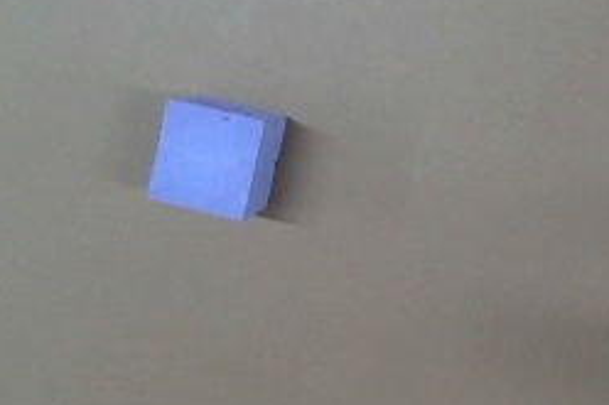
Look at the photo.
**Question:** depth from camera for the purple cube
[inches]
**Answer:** 21 inches

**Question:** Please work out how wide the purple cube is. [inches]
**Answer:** 3 inches

